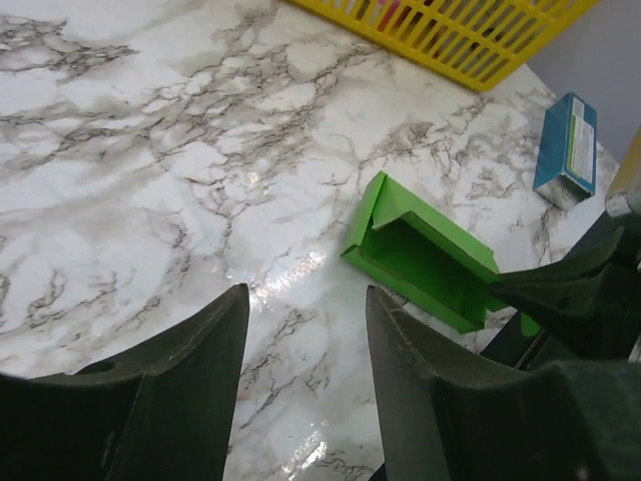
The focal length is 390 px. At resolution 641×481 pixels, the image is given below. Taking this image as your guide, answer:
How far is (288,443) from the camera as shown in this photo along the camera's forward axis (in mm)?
243

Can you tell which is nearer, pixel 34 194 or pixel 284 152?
pixel 34 194

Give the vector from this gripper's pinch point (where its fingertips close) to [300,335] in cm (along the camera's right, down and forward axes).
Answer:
(-0.9, 4.4, 12.7)

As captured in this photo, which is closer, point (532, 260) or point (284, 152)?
point (284, 152)

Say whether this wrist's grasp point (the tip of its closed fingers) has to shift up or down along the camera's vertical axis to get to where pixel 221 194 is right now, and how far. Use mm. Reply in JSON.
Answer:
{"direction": "up", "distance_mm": 58}

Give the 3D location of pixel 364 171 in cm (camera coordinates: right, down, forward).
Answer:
(3.9, -6.9, 37.1)

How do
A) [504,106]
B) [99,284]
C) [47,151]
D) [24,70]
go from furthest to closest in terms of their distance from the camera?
[504,106] > [24,70] > [47,151] > [99,284]

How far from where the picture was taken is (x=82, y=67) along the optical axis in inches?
12.03

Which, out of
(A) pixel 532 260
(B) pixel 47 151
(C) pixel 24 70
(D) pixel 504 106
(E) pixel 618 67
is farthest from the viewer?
(E) pixel 618 67

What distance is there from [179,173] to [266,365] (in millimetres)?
156

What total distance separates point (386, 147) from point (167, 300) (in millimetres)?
257

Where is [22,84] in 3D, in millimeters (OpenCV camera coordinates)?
(-217, -116, 280)

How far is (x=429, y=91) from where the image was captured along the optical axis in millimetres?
474

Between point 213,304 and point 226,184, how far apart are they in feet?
0.667

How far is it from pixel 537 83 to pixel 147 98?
565 mm

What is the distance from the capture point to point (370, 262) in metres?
0.297

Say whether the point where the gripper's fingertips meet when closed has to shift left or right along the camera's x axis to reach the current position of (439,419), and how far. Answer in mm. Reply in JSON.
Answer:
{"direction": "right", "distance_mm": 23}

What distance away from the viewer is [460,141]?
452 mm

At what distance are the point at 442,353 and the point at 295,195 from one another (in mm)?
259

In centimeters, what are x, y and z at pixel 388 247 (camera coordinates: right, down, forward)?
(5.4, 0.1, 32.5)

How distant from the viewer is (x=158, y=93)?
1.054 feet

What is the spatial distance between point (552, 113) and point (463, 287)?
0.365 meters

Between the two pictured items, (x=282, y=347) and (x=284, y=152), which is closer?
(x=282, y=347)

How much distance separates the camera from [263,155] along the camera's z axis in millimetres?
334

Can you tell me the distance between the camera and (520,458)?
0.136ft

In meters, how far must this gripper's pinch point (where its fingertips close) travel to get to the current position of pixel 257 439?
0.136

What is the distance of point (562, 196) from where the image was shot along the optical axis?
0.456 m
